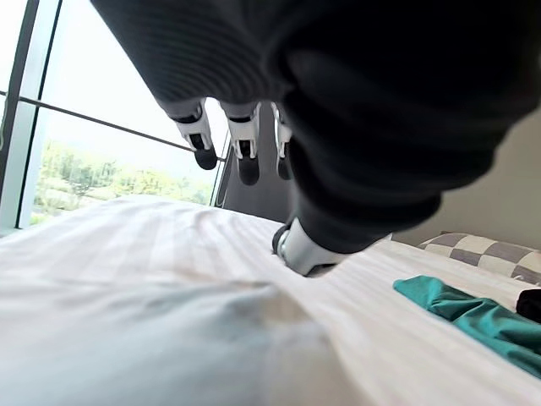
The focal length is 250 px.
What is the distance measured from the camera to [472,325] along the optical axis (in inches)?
13.40

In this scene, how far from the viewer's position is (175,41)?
70 mm

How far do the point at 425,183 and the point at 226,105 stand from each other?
0.302 feet

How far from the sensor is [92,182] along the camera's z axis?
1897 mm

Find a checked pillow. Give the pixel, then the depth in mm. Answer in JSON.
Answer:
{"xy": [489, 255], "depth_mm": 1166}

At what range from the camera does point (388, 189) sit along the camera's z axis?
0.204ft

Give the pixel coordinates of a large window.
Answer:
(85, 152)

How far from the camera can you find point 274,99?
0.271 ft

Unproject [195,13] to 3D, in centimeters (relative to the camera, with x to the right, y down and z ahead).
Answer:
(-2.0, -4.8, 6.1)

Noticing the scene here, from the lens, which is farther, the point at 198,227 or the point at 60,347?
the point at 198,227

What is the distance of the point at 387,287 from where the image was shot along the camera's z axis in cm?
48.0

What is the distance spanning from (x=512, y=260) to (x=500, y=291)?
395 millimetres

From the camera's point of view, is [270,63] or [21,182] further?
[21,182]

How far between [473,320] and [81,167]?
2.329 meters

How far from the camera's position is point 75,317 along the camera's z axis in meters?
0.154

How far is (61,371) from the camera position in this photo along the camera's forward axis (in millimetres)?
114

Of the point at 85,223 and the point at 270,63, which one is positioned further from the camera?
the point at 85,223

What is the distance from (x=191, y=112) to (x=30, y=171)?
2311mm

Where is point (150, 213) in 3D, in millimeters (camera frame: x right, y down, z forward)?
(-266, 4, 534)
